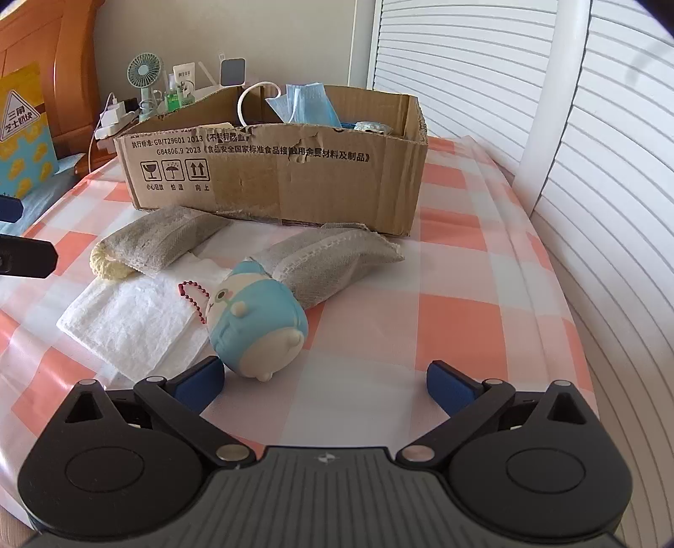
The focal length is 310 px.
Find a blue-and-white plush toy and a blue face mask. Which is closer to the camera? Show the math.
Blue-and-white plush toy: at (258, 328), depth ≈ 12.4 cm
Blue face mask: at (307, 103), depth ≈ 18.9 cm
Compare the depths: 12.4 < 18.9
Closer: blue-and-white plush toy
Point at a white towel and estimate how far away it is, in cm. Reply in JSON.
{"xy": [137, 322], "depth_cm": 16.0}
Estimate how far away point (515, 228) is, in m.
0.254
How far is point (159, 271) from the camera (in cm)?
18.4
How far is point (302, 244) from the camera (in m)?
0.196
